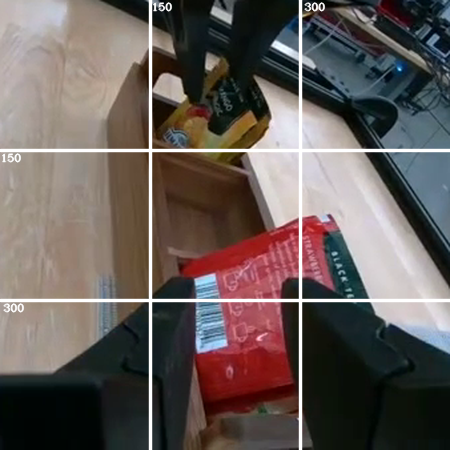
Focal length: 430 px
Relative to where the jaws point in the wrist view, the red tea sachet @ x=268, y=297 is 30 mm down.
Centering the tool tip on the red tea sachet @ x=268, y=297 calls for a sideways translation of 16 mm right.
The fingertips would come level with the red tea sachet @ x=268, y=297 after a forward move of 44 mm.
